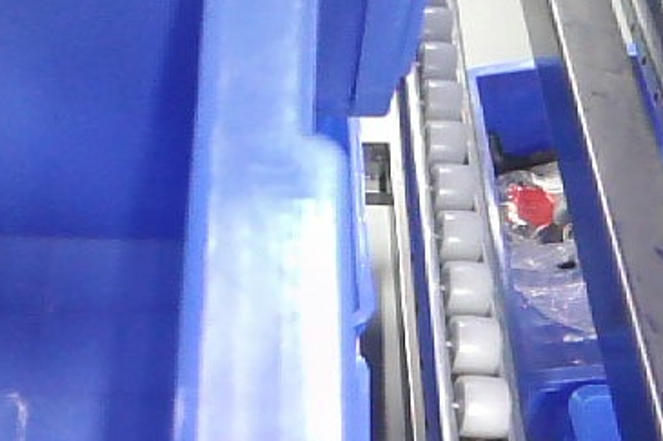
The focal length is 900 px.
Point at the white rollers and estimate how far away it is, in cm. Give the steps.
Location: (471, 352)
Opposite edges: (440, 284), (494, 277)
Span in the image = sqrt((494 - 440)**2 + (284 - 277)**2) = 54 px
True span ~ 2.8 cm
Depth = focal length * true span / span in the image = 900 * 2.8 / 54 = 46.7 cm
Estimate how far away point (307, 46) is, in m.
0.142
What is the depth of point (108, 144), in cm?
27.4
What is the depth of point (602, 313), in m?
0.448
